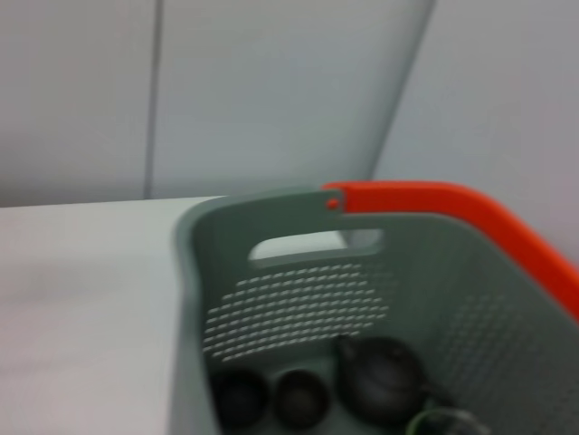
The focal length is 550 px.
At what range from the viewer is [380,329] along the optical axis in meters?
0.499

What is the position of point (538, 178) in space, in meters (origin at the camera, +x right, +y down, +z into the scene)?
(0.217, -0.037, 0.493)

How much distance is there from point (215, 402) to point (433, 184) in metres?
0.244

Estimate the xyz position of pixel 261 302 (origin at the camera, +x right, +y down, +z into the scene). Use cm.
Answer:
(-2.6, 6.3, 42.4)

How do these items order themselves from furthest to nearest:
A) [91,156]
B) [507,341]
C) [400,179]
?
[400,179], [91,156], [507,341]

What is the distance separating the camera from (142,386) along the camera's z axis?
456mm

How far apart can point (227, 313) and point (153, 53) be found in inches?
11.69

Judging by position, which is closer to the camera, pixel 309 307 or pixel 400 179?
pixel 309 307

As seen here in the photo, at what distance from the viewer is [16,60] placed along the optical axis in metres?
0.523

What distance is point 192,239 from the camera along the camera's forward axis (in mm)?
329

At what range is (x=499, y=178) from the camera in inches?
21.15

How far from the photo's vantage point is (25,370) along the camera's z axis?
0.446 meters

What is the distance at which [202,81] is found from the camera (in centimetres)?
60.1

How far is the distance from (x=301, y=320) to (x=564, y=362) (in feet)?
0.644

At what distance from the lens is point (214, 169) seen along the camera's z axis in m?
0.680

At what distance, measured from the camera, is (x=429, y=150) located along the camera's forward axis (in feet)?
2.099

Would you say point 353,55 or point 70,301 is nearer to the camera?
point 70,301

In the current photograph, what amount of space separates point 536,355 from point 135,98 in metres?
0.453

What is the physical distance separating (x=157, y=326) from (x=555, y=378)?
33.2cm

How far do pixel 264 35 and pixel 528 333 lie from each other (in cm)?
39.7

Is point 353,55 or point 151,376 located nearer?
point 151,376

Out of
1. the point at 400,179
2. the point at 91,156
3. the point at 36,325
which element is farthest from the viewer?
the point at 400,179

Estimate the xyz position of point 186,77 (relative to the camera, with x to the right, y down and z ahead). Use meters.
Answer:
(-0.116, -0.154, 0.592)
